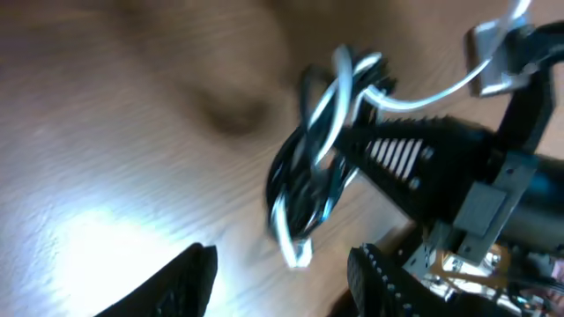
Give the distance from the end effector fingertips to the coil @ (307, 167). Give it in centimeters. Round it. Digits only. 9
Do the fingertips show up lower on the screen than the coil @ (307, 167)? yes
